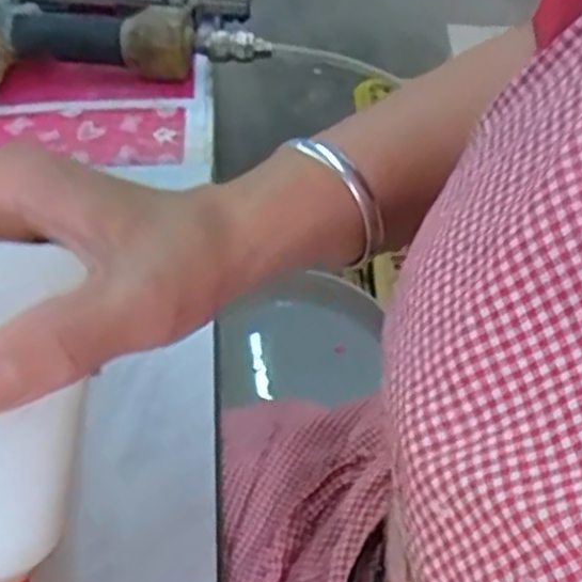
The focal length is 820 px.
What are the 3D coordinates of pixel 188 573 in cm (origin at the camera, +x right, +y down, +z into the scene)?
(-4.8, 13.4, 38.7)

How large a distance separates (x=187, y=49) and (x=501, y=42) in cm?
30.1

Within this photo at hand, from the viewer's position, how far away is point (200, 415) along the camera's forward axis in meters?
0.43

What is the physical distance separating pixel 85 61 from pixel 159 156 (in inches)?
4.52

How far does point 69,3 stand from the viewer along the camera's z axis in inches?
26.77

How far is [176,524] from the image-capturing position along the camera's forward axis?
40.0 centimetres

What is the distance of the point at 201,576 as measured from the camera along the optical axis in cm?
38.6

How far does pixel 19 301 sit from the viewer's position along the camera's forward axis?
237 mm

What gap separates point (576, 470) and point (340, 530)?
10.60 inches

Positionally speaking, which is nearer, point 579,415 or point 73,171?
point 579,415

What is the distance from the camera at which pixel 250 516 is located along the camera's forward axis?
1.635 feet

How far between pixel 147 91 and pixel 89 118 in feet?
0.16

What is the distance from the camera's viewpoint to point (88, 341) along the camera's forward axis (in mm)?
237

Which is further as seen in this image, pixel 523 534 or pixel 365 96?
pixel 365 96

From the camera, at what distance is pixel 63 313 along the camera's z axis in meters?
0.24

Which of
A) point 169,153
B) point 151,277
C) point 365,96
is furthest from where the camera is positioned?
point 365,96

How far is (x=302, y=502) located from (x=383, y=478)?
0.218 ft

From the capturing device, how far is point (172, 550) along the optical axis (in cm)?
39.3

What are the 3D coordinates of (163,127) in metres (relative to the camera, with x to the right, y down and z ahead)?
(-0.093, -0.120, 0.616)

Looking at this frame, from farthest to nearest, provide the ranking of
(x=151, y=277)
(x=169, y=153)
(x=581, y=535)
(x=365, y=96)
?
(x=365, y=96), (x=169, y=153), (x=151, y=277), (x=581, y=535)

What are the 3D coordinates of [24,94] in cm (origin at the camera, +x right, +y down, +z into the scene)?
(-19.7, -14.5, 62.8)

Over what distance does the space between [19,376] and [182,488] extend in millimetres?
197
